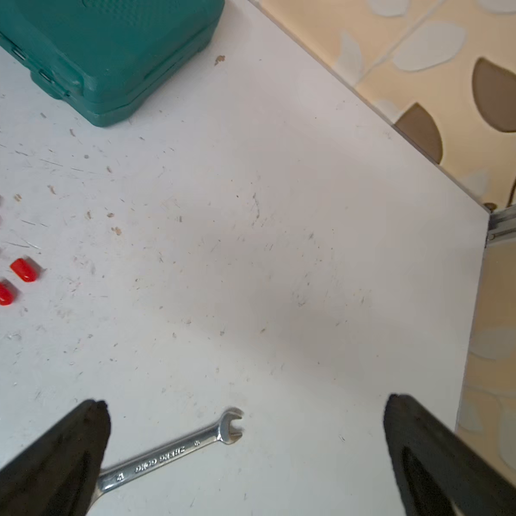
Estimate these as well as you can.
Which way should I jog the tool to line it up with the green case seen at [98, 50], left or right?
left
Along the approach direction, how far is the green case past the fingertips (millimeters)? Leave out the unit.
217
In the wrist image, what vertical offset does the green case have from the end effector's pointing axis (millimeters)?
up by 121
